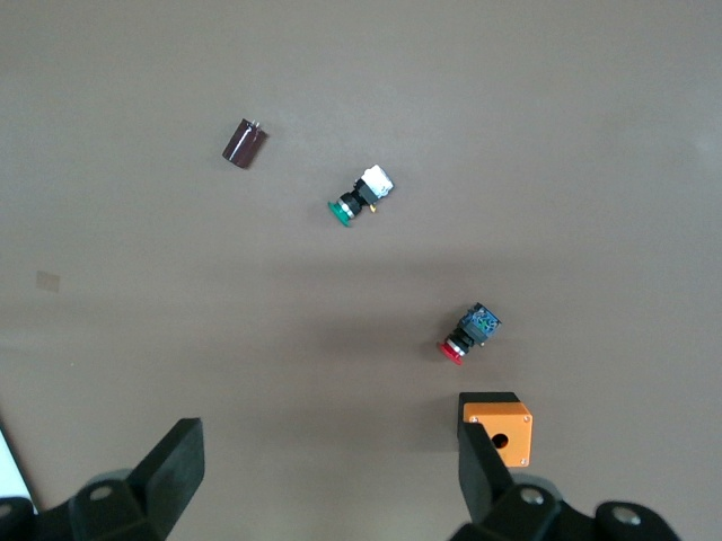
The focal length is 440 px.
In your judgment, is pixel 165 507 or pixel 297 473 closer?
pixel 165 507

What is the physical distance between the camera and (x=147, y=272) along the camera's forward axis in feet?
1.844

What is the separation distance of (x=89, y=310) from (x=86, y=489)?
21.20 inches

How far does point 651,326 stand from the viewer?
57.1cm

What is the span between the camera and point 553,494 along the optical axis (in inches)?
4.16

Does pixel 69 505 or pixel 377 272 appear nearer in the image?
pixel 69 505

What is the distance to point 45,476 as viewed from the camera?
61.8 cm

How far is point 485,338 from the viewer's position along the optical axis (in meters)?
0.546

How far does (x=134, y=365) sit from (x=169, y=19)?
43.8cm

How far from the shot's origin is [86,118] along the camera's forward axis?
20.78 inches

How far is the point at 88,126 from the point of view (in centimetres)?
52.9

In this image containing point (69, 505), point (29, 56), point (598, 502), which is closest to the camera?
point (69, 505)

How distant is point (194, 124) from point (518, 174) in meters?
0.400

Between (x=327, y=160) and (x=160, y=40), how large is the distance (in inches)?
9.47

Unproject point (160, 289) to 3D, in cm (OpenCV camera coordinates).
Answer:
(-26.5, 2.2, 56.6)

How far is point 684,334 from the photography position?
1.877 feet

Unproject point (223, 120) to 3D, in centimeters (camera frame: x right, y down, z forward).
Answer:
(-17.0, -18.5, 52.7)

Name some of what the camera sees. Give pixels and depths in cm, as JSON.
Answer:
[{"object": "dark cylinder", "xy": [244, 143], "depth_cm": 50.9}, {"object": "box", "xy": [499, 427], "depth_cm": 53.3}, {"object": "green-capped button", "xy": [361, 196], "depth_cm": 52.1}, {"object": "red-capped button", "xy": [468, 334], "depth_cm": 55.0}]
